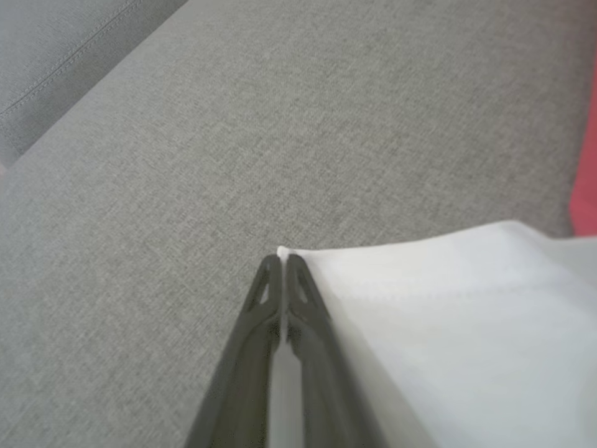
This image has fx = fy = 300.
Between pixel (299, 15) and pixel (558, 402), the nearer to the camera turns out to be pixel (558, 402).
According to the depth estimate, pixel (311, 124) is 12.8 cm from the camera.
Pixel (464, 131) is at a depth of 11.2 cm.
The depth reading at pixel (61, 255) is 13.0 cm.
